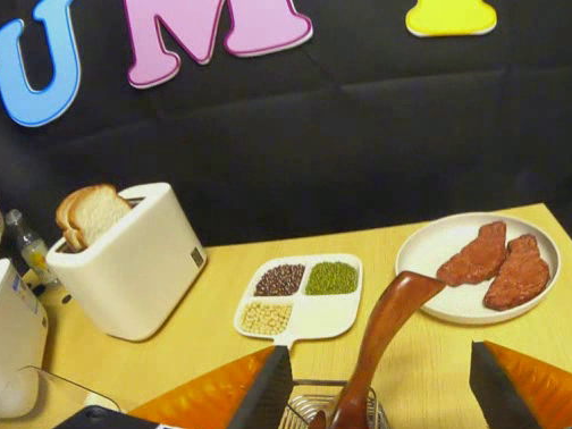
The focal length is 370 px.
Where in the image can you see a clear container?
(45, 397)

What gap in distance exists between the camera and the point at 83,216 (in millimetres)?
430

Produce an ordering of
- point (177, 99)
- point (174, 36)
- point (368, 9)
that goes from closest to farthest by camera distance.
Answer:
point (368, 9) < point (174, 36) < point (177, 99)

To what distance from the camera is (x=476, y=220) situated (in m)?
0.45

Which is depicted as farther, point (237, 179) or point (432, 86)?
point (237, 179)

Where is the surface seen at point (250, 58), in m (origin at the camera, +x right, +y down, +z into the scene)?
(-0.074, -0.296, 0.569)

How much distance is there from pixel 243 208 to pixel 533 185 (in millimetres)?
595

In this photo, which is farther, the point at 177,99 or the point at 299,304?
the point at 177,99

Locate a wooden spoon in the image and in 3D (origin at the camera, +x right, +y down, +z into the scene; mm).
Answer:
(380, 328), at (58, 85, 221)

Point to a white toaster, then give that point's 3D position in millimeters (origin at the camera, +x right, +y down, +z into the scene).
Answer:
[131, 261], at (-210, 72, 452)

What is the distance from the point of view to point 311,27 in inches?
20.63

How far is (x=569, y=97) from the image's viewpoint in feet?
1.62

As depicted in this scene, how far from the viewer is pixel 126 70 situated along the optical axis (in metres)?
0.61

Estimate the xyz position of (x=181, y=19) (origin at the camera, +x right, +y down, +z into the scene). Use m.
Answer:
(-0.212, -0.379, 0.546)

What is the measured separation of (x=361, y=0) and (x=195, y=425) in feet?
2.04

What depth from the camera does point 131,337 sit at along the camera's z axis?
45.9 centimetres

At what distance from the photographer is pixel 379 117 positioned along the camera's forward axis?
0.59 metres

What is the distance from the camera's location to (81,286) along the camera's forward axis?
41.5 centimetres

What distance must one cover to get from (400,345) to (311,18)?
55.2cm

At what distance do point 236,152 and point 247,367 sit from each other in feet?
1.90
